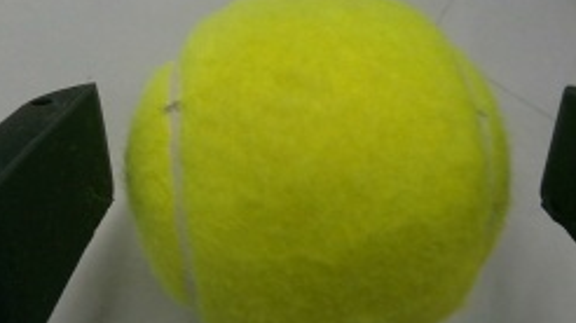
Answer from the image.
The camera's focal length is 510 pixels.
width (the tennis ball) (centimetres) ... 6
